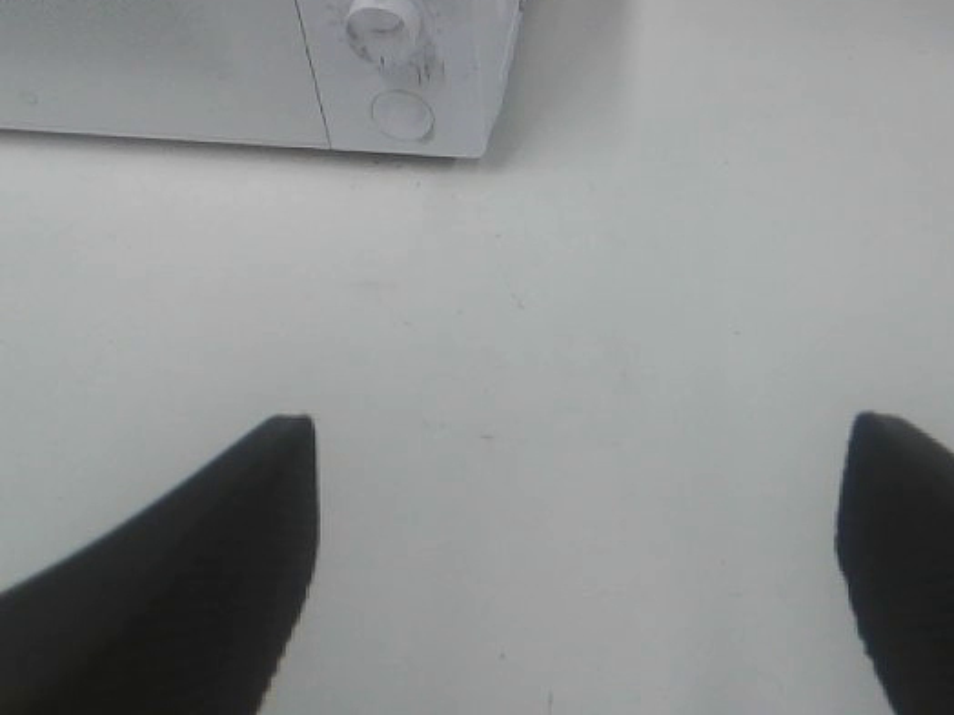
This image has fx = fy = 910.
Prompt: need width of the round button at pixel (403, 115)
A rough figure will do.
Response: 35 millimetres

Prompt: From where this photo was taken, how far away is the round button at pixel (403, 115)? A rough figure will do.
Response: 516 millimetres

